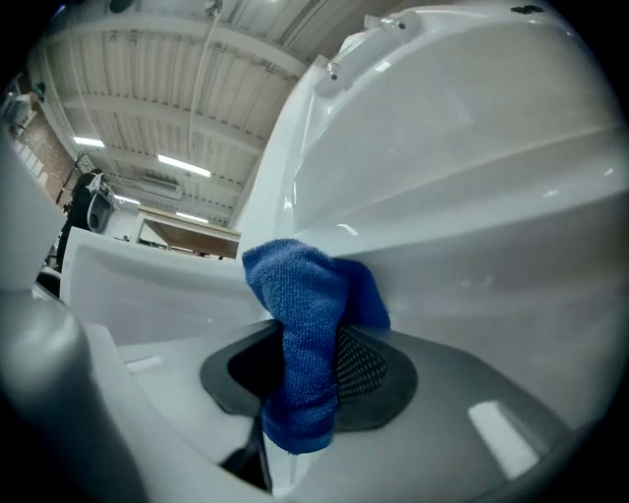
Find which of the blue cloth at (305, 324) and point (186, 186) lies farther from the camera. Farther: point (186, 186)
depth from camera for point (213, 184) Somewhere near 315.9 cm.
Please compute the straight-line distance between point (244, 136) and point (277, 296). roughly 313.0 cm
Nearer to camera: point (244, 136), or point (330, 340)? That would be point (330, 340).
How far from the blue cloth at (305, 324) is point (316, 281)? Looks like 2.5 cm.
